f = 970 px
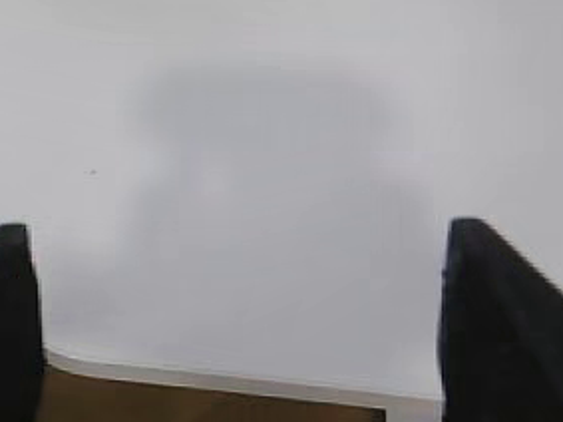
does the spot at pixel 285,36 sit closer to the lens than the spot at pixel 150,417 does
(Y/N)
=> Y
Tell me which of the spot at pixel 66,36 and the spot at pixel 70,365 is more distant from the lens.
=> the spot at pixel 66,36
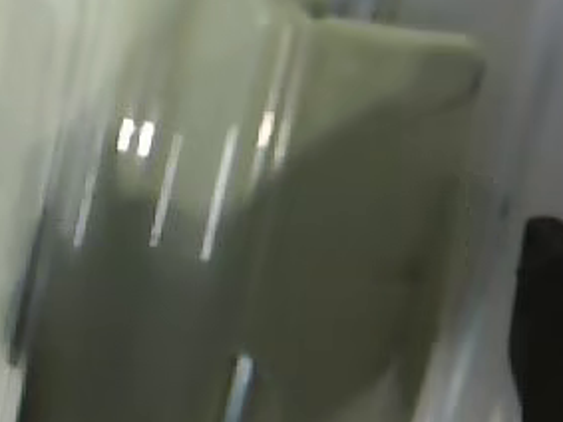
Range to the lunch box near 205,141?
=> 3.6 inches
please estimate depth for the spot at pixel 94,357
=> 4.1 inches
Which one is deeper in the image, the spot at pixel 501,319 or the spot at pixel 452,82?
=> the spot at pixel 501,319
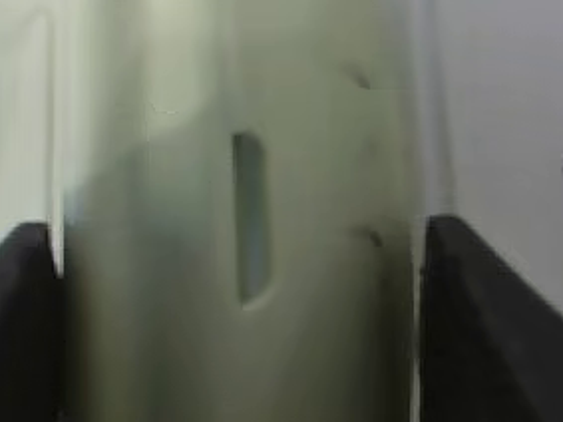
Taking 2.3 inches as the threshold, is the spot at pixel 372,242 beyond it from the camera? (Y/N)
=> Y
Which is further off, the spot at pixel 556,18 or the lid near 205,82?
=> the spot at pixel 556,18
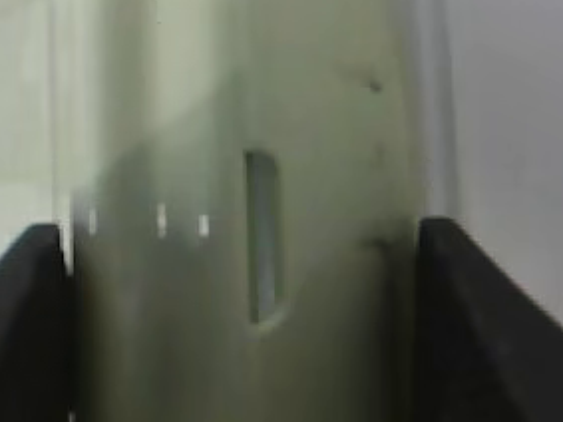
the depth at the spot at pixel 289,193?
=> 3.9 inches
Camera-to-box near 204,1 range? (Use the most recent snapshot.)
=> 3.7 inches
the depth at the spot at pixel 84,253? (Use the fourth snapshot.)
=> 4.2 inches
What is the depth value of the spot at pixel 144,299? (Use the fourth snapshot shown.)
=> 4.0 inches
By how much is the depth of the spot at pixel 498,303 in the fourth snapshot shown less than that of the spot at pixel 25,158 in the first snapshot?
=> 11.0 inches
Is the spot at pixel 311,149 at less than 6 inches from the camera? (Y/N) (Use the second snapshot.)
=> Y
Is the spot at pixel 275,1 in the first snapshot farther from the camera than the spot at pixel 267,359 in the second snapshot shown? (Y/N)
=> Y
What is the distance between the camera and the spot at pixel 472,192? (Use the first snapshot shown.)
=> 15.5 inches
